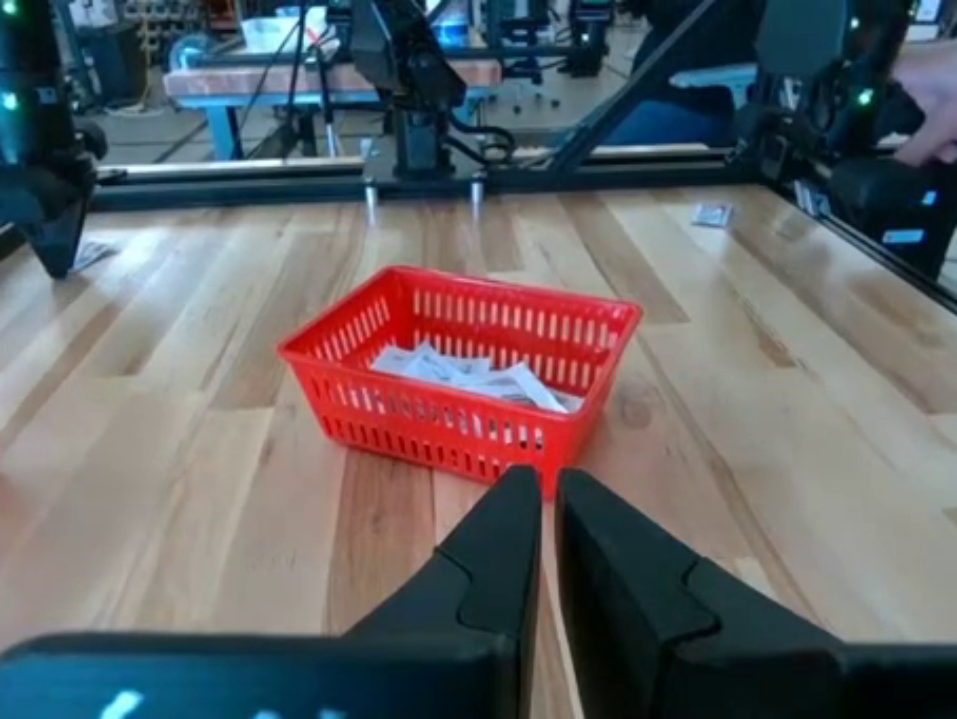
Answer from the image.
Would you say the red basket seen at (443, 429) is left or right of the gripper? Left.
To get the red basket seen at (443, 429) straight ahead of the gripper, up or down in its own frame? Down.
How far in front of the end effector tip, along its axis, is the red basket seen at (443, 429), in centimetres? Approx. 18.4 centimetres.
